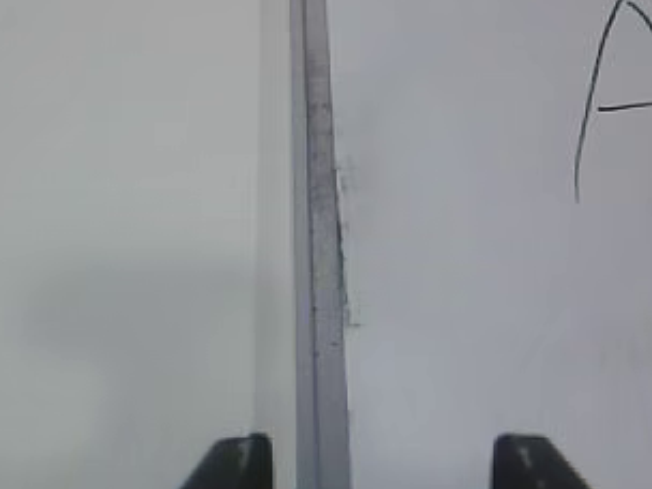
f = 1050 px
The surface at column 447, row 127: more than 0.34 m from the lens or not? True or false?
true
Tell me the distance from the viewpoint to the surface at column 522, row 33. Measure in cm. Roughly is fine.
roughly 48 cm
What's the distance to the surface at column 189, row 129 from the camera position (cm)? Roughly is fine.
roughly 46 cm
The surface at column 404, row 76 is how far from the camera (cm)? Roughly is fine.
roughly 47 cm
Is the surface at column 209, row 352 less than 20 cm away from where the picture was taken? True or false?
false
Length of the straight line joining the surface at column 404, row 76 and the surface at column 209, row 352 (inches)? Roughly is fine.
roughly 6 in
